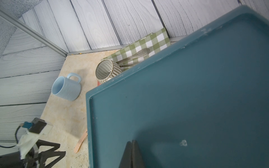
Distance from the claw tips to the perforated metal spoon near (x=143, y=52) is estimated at 14.3 inches.
